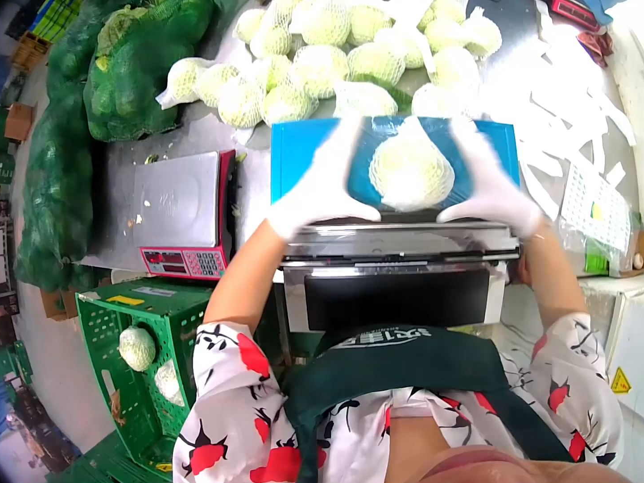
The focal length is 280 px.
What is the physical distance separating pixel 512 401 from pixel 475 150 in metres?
0.325

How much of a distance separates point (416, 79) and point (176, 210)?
68.9cm

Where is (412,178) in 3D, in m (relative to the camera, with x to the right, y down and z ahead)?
(0.123, -0.087, 0.355)

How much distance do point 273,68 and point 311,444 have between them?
69.5 centimetres

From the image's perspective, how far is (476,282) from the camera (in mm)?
511

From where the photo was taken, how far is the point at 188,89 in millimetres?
611

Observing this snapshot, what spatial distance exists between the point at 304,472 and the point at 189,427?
0.106m

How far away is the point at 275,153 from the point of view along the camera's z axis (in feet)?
1.620

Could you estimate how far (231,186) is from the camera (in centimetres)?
67.7

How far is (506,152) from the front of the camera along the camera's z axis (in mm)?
421

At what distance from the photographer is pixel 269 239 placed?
35.3cm

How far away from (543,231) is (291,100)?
0.541 m

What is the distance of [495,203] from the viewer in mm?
309

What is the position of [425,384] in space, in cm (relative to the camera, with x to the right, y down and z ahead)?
(9.6, 13.9, 22.5)

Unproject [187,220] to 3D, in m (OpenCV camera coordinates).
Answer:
(-0.317, -0.048, 0.591)

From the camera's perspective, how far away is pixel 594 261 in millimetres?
509

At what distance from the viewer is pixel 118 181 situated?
0.750 m

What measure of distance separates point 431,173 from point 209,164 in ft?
1.565
